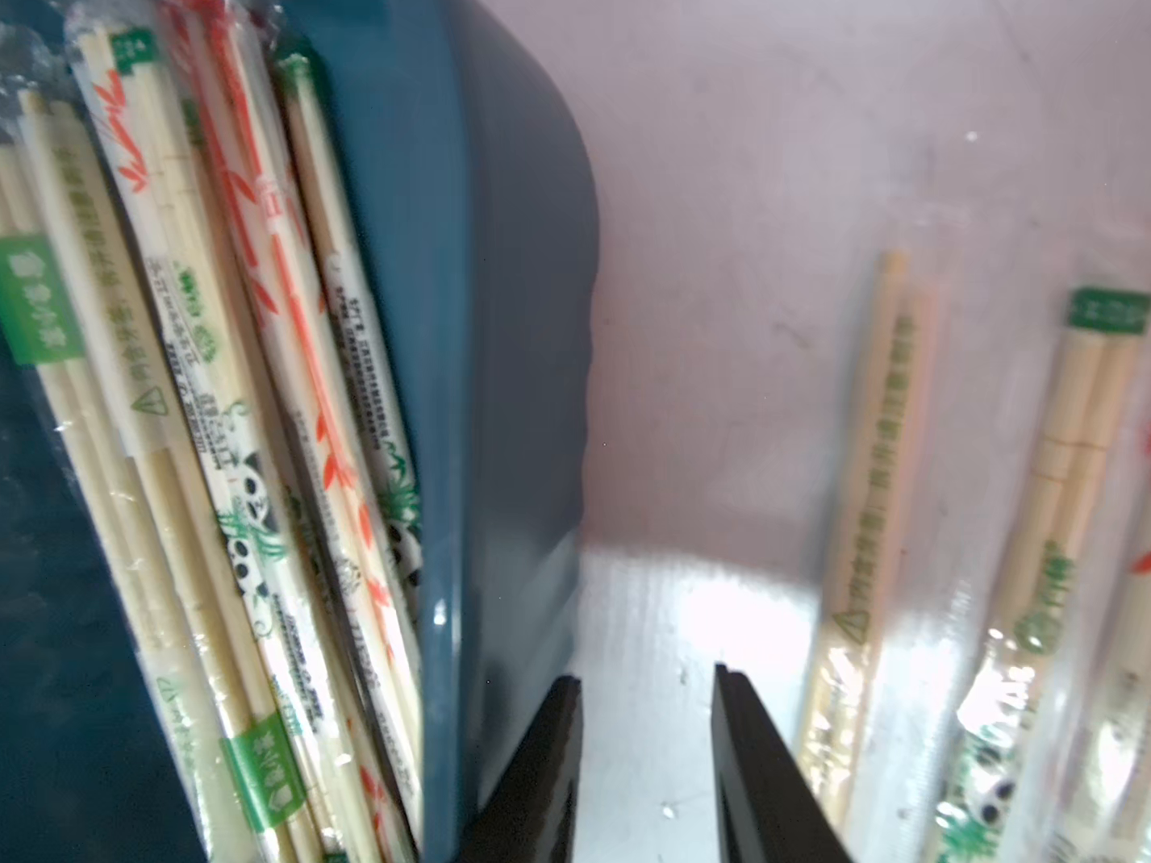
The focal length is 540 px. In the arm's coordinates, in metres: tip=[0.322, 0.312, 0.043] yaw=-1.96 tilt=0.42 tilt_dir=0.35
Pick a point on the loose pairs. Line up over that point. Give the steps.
Loose pairs: at (1078, 456)
Spot straight below the gripper: (695, 620)
Offset right in the picture: about 0.068 m
Offset up in the picture: about 0.041 m
Picture right, in the arm's axes = (cos(yaw), sin(yaw)) = (cos(-1.96), sin(-1.96)) = (-0.379, -0.925)
Picture up, in the arm's axes = (-sin(yaw), cos(yaw)) = (0.925, -0.379)
Move = offset right * picture right + offset up * picture up = 0.068 * (-0.379, -0.925) + 0.041 * (0.925, -0.379) = (0.012, -0.078) m
Target = tip + move = (0.322, 0.312) + (0.012, -0.078) = (0.334, 0.234) m
Length of the move = sqrt(0.012^2 + (-0.078)^2) = 0.079 m
Already lined up (within 0.02 m)? 0.079 >= 0.02, so no
